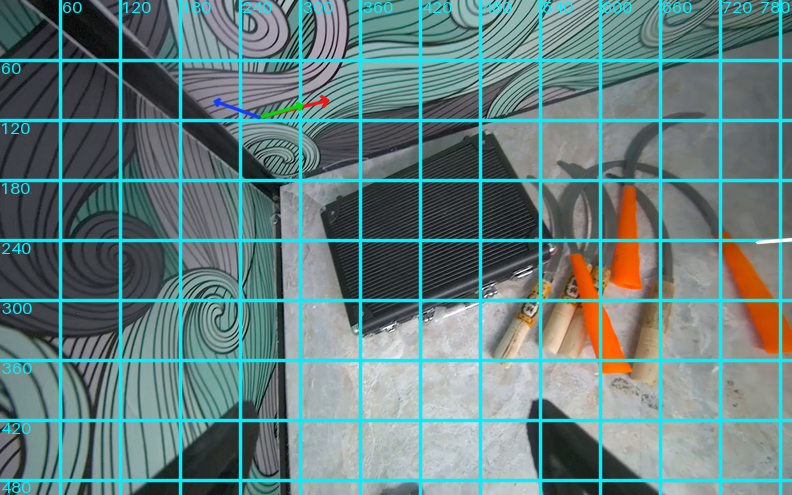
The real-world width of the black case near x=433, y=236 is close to 294 mm.
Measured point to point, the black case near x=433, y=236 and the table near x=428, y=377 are 193 mm apart.
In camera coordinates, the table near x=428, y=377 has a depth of 406 mm.
